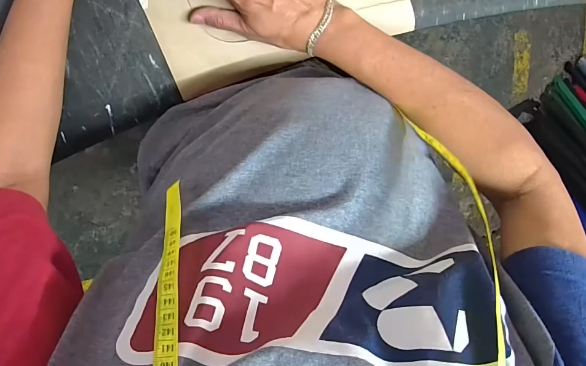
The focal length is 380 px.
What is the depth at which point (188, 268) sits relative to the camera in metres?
0.22

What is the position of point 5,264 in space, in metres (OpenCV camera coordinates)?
(-0.176, 0.048, 0.180)

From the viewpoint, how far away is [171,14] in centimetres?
34.8

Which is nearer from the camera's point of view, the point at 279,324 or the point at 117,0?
the point at 279,324

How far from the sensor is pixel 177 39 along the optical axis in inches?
14.38

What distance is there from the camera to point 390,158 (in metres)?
0.28

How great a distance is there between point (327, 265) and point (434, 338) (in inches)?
3.31

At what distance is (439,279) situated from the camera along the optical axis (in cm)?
22.1

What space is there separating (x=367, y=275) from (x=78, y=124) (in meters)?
0.35

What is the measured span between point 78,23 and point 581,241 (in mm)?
507

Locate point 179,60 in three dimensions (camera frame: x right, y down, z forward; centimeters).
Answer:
(-11.7, -13.4, 37.9)

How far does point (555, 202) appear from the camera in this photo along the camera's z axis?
0.839 ft

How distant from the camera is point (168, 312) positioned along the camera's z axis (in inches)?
6.95

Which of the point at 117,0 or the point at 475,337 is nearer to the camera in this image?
the point at 475,337

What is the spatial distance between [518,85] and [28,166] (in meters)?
2.23

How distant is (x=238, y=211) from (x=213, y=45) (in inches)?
8.30

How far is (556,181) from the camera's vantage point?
0.882ft

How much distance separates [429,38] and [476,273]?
4.941 ft

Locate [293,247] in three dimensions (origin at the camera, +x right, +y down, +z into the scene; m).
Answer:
(0.000, 0.040, 0.237)

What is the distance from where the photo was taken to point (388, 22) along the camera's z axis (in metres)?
0.42
